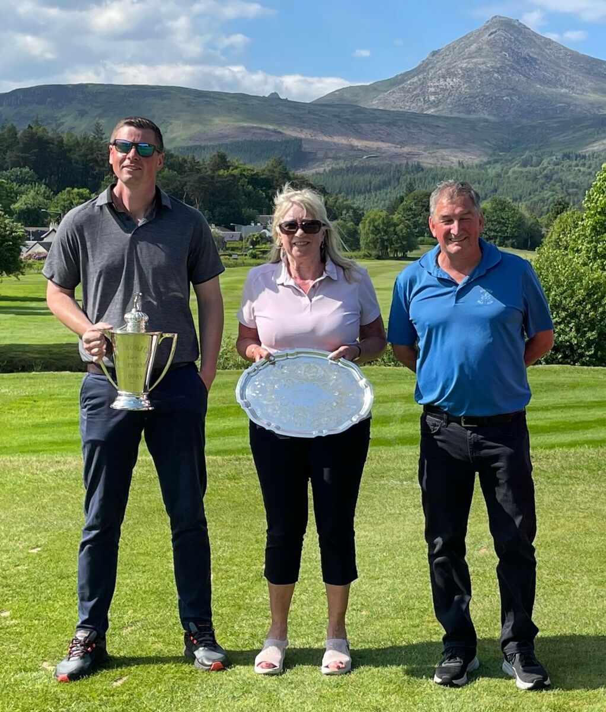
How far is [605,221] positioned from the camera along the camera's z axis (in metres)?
47.3

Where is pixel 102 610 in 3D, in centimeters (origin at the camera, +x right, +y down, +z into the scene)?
(-99, 125, 435)

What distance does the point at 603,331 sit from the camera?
30.2 metres

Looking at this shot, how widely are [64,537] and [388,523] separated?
2558 millimetres

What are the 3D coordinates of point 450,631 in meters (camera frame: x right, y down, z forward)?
(0.71, 1.33, 4.27)

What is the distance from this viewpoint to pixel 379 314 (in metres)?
4.30

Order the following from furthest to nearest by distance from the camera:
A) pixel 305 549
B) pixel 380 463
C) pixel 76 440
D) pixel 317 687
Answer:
pixel 76 440, pixel 380 463, pixel 305 549, pixel 317 687

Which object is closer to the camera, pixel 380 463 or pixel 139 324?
pixel 139 324

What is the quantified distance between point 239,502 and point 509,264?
4.46m

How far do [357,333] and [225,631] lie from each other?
1796 mm

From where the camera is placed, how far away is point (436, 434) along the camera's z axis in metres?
4.23

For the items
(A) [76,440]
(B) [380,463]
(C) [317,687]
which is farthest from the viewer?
(A) [76,440]

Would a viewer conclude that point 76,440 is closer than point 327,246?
No

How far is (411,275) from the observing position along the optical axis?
168 inches

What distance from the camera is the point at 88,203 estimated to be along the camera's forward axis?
14.2ft

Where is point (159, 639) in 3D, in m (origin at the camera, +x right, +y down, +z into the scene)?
(-0.75, 1.48, 4.62)

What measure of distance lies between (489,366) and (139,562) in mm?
3012

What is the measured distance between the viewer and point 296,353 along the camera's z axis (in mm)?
4180

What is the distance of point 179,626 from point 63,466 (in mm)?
4840

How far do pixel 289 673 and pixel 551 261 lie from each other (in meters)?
29.6

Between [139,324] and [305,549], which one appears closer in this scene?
[139,324]

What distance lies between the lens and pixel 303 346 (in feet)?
13.8

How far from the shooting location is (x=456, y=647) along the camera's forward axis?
422 cm
